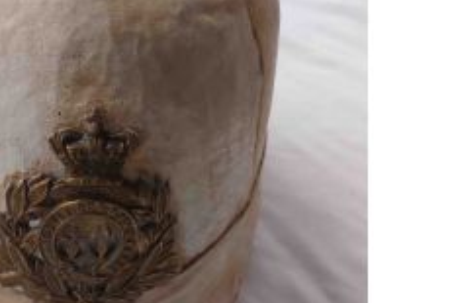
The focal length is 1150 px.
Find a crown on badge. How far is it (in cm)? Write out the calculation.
Location: (94, 147)
Edges: (51, 147), (134, 147)
Size in pixels = 134 - 51 = 83 px
Physical size: about 3.4 cm
Depth = focal length * physical size / size in pixels = 1150 * 3.4 / 83 = 47.1 cm
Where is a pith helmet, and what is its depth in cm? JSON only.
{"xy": [73, 108], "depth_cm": 48.2}
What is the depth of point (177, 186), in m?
0.511
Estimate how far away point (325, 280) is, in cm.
69.3
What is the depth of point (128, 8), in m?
0.478
